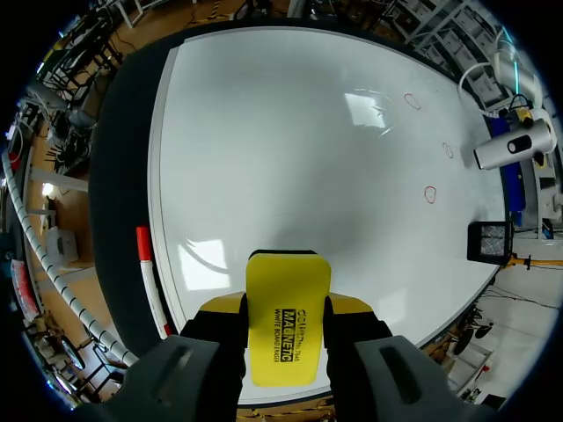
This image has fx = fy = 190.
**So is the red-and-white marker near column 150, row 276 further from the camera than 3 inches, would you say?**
Yes.

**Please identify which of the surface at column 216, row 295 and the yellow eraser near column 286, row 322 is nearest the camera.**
The yellow eraser near column 286, row 322.

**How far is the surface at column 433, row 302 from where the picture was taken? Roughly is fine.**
Approx. 21 centimeters.

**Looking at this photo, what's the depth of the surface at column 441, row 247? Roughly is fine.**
Approx. 21 centimeters.

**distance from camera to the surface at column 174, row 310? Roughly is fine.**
Approx. 16 centimeters.

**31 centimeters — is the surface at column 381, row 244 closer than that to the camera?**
Yes.

